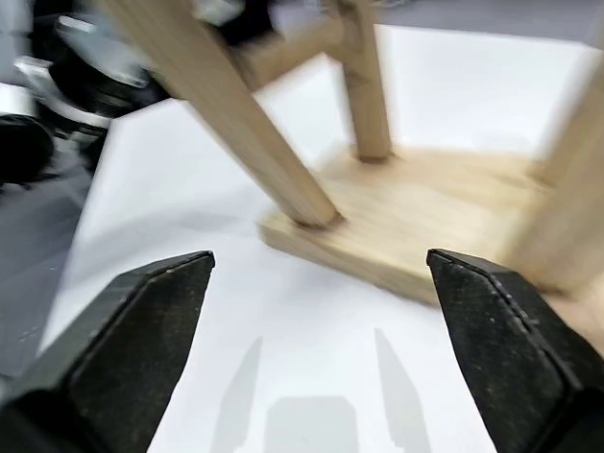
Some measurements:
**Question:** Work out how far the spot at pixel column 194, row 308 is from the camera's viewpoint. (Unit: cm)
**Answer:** about 8.9 centimetres

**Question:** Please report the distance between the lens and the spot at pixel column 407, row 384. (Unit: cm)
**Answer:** about 14.5 centimetres

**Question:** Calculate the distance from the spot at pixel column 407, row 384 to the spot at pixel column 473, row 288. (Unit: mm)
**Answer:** about 100 millimetres

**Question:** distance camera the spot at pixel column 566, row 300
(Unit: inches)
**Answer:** about 5.5 inches

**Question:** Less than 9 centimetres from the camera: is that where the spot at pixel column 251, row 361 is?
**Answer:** nope

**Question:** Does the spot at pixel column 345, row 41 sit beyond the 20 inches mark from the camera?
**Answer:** nope

